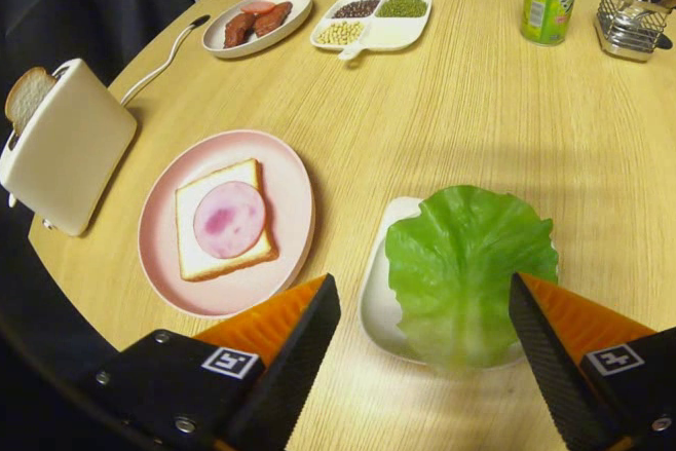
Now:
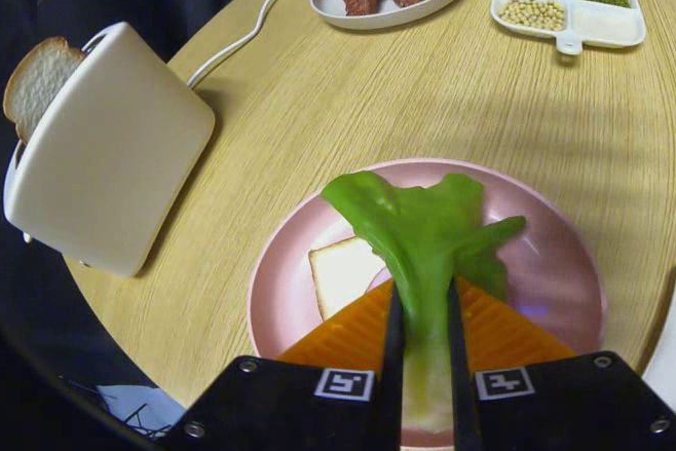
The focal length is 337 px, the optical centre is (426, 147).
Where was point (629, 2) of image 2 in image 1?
[423, 12]
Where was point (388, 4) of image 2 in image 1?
[253, 37]
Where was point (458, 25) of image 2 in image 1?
[293, 47]
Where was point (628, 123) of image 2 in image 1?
[381, 104]
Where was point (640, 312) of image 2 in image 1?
[365, 232]
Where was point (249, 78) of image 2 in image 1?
[160, 97]
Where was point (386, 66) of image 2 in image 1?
[239, 82]
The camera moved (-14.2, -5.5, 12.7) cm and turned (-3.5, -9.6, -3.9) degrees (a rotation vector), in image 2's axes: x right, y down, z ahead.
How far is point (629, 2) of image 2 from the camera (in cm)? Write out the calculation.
Same point in image 1: (423, 12)
Lens distortion: too large to triangulate
Depth: about 29.6 cm
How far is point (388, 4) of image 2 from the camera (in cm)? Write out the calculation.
Same point in image 1: (253, 37)
Lens distortion: too large to triangulate
Depth: about 37.0 cm
